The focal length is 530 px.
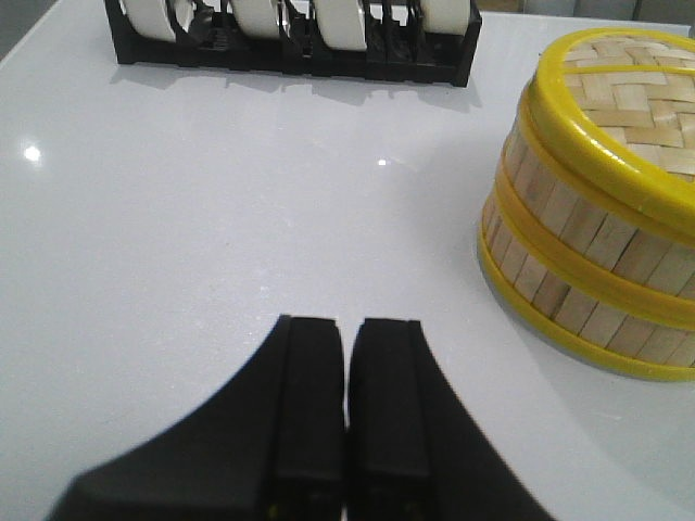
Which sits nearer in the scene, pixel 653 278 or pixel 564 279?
pixel 653 278

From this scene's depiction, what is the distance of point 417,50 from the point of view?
628mm

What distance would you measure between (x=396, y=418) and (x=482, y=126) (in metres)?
0.527

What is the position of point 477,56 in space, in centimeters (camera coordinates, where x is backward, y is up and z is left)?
(-68.5, 23.0, -16.5)

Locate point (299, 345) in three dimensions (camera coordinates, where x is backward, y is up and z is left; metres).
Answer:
(-0.104, -0.021, 0.010)

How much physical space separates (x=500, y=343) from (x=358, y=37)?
0.377 metres

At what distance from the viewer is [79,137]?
1.646ft

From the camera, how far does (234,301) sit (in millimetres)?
378

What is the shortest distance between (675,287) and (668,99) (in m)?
0.107

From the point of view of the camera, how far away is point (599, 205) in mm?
300

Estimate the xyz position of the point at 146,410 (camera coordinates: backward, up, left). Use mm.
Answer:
(-315, -103, 119)

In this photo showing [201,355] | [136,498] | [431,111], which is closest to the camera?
[136,498]

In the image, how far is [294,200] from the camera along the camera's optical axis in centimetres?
46.2

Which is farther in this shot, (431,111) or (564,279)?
(431,111)

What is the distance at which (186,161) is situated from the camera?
1.602 feet

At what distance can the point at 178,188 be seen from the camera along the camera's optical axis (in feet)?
1.510

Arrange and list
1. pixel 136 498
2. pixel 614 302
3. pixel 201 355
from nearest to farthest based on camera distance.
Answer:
pixel 136 498 → pixel 614 302 → pixel 201 355

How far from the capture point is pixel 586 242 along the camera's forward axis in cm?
31.7

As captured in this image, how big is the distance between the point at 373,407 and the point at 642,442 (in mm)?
311

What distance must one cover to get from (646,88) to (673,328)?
14.3cm

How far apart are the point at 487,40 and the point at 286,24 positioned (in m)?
0.281

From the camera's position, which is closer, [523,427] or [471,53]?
[523,427]

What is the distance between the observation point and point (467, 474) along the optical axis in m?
0.073
